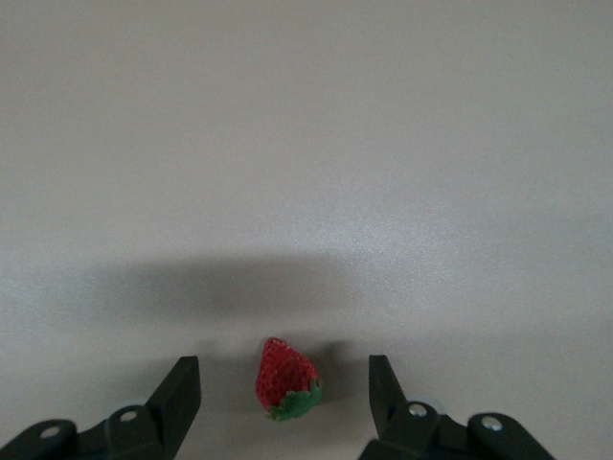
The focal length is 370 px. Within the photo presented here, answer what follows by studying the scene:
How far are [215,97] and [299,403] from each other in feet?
0.534

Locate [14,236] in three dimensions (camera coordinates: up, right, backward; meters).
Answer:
(-0.002, -0.155, -0.193)

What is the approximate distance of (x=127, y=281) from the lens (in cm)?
19.2

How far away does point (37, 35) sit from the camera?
0.205 m

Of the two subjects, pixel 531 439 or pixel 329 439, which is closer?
pixel 531 439

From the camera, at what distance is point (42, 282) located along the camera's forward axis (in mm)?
191

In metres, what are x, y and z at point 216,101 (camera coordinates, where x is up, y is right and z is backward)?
(0.071, -0.050, -0.202)

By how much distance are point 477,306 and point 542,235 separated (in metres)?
0.053

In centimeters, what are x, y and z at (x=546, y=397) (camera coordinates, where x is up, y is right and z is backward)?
(-8.5, 12.2, -18.9)

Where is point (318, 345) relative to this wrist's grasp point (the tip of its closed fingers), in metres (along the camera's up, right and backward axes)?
(0.001, 0.016, -0.027)

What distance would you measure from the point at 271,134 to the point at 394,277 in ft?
0.329

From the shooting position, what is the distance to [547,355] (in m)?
0.191

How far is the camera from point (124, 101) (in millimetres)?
202

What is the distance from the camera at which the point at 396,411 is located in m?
0.113

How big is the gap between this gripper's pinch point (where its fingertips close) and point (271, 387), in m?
0.016

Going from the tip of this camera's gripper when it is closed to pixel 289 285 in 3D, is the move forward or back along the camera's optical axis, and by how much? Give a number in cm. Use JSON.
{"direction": "forward", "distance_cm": 2.9}

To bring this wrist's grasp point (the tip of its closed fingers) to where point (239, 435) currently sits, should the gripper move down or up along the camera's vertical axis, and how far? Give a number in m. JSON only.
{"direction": "down", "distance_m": 0.043}

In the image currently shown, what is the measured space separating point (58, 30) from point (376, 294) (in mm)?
228

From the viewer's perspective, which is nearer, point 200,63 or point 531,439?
point 531,439

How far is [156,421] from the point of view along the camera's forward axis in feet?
0.379

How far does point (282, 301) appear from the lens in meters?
0.192

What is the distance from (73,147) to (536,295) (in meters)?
0.261

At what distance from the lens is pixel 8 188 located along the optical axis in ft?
0.645

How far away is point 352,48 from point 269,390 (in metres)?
0.184

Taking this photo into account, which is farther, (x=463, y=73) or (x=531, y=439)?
(x=463, y=73)
